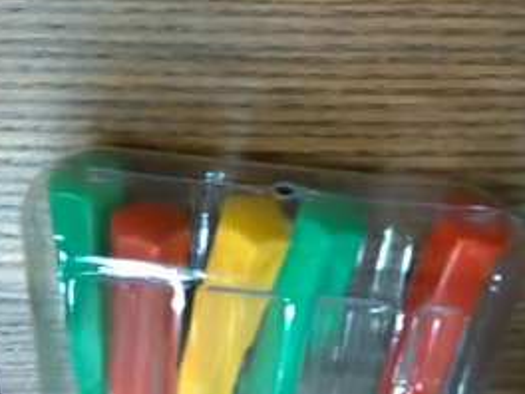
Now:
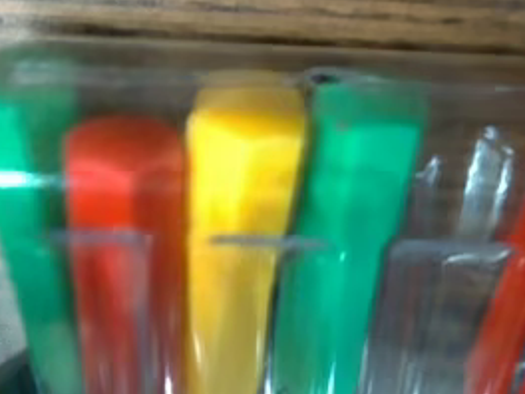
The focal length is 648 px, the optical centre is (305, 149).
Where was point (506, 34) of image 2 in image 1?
[432, 143]
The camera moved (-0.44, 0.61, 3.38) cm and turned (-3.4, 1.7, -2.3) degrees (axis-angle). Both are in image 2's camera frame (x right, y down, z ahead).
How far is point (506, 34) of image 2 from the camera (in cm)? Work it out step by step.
Match in image 1: (432, 143)
Lens distortion: small
Without the rotation = (432, 143) rotated by (3.4, -1.7, 2.3) degrees = (413, 109)
Parallax in x = 413 - 506 = -93 px
Pixels from centre = 413 - 305 = 108 px
Depth = (focal length * move right - pixels from centre * move ahead) / parallax = (648 * (-0.44) - 108 * 3.38) / (-93) = (-285.12 - 365.04) / (-93) = -650.16 / (-93) = 7.0 cm
